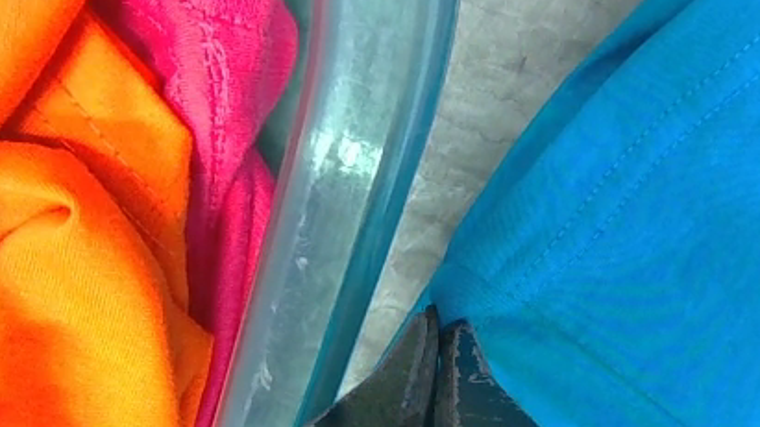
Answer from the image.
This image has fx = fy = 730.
In the picture, does the path from the bright orange cloth t-shirt at 34,261 to the magenta cloth at 209,2 go down or up?
up
To get the bright orange cloth t-shirt at 34,261 over to the magenta cloth at 209,2, would it have to go right or left in the image?
right
